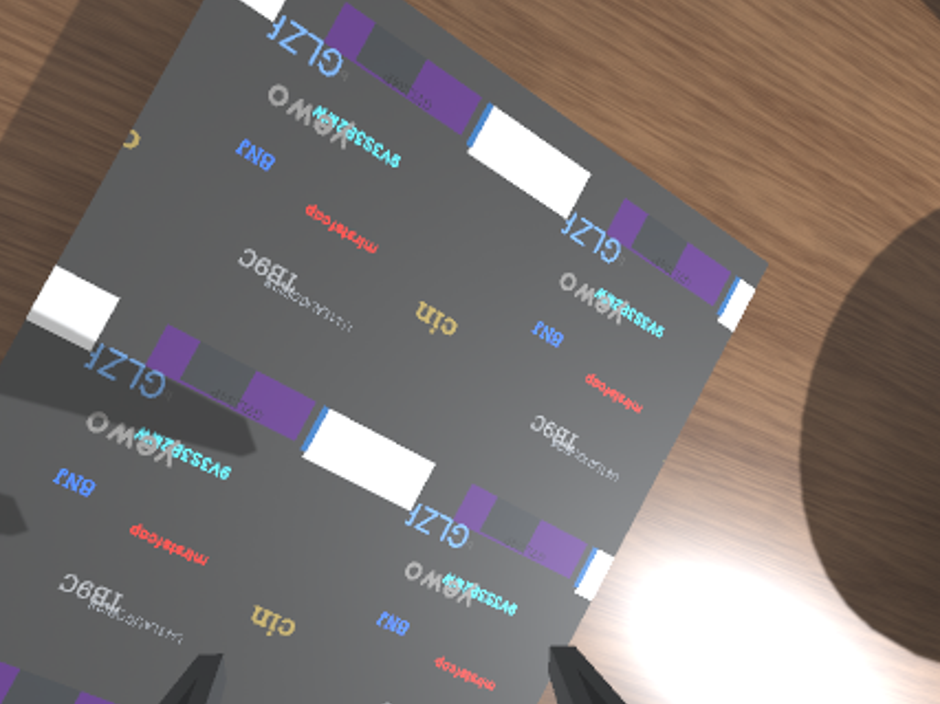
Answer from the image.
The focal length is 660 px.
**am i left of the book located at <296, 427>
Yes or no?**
No.

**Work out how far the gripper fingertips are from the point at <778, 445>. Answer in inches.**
5.8 in.

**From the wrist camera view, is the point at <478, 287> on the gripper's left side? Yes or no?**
No.

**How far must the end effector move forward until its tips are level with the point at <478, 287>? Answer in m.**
0.058 m.

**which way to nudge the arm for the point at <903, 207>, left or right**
Right.

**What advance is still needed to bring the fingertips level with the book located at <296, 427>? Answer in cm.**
4.1 cm.

